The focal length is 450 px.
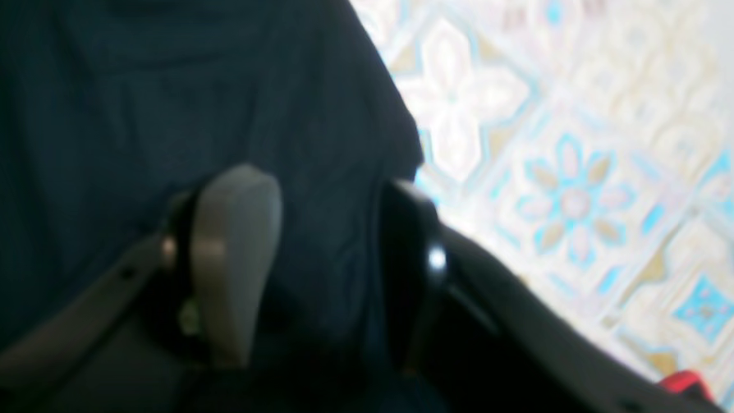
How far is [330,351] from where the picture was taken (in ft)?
0.821

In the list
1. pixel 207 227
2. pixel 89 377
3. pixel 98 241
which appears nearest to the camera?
pixel 89 377

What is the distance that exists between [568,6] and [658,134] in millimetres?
88

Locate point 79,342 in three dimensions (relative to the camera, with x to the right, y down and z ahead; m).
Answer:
(-0.042, 0.020, 0.059)

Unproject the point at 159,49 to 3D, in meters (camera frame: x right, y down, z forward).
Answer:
(-0.121, -0.091, 0.255)

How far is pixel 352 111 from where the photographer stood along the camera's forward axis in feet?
0.860

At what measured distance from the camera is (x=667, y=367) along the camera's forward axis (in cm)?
27.0

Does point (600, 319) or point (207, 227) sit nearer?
point (207, 227)

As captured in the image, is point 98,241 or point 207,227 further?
point 98,241

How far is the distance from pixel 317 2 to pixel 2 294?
0.822 ft

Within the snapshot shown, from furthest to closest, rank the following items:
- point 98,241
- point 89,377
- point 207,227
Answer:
point 98,241 → point 207,227 → point 89,377

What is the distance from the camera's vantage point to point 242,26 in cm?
26.0

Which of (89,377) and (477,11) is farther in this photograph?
(477,11)

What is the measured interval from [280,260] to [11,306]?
0.161 metres

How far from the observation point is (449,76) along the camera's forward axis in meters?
0.269

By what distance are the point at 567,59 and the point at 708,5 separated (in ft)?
0.283

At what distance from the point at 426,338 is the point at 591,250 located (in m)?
0.210

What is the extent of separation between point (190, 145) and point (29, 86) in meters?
0.103

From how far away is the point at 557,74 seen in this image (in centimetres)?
27.5

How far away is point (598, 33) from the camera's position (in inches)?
10.97

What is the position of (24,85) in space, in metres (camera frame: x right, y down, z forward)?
(-0.203, -0.072, 0.246)

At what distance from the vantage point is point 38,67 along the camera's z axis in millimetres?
248

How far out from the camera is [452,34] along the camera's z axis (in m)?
0.271
